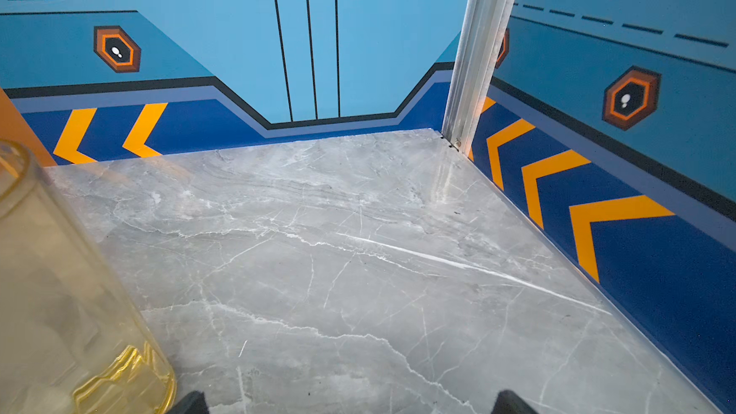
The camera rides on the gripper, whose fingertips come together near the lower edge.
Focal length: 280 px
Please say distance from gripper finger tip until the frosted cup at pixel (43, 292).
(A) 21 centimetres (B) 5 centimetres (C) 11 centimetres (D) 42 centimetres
C
